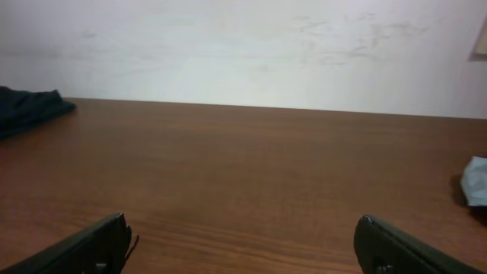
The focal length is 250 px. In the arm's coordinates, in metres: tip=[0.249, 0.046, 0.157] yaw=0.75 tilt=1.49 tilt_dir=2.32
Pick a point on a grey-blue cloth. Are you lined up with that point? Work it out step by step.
Grey-blue cloth: at (475, 181)
Where the gripper would land if lowered straight down: below the image
Gap right in the image: about 0.312 m
Gap up in the image: about 0.194 m
Image right, in the arm's axes = (cos(yaw), sin(yaw)) = (cos(0.75), sin(0.75)) = (0.732, 0.682)
Image up, in the arm's axes = (-sin(yaw), cos(yaw)) = (-0.682, 0.732)
Move = gap right * image right + gap up * image up = 0.312 * (0.732, 0.682) + 0.194 * (-0.682, 0.732) = (0.096, 0.355) m
New position = tip + move = (0.249, 0.046) + (0.096, 0.355) = (0.345, 0.401) m
Distance to move = sqrt(0.096^2 + 0.355^2) = 0.368 m
Lined up (within 0.02 m)? 0.368 >= 0.02, so no
